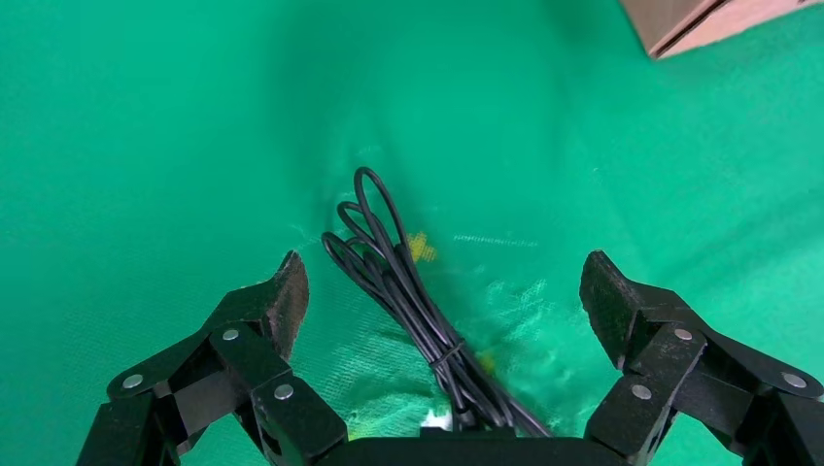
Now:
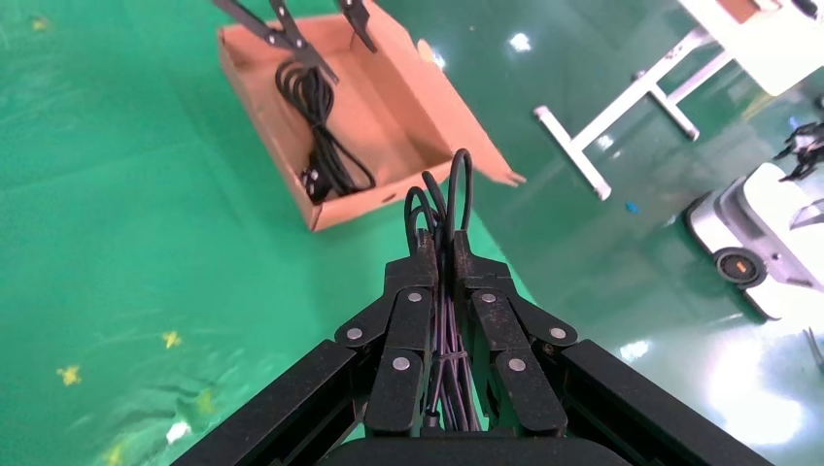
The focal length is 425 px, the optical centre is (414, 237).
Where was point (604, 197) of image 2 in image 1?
out of view
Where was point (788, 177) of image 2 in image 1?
out of view
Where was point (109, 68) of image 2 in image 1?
out of view
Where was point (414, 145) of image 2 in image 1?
out of view
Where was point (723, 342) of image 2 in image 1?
out of view
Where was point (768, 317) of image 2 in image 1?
out of view
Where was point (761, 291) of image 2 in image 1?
out of view
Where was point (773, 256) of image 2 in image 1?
out of view
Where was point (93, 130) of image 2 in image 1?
out of view
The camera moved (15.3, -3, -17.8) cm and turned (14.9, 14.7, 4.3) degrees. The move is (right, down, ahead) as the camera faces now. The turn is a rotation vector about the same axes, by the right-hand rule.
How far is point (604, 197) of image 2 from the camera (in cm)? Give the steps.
Same point in image 1: out of view, so can't triangulate
Depth ≈ 183.0 cm
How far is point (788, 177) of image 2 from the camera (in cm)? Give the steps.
Same point in image 1: out of view, so can't triangulate
Depth ≈ 154.8 cm
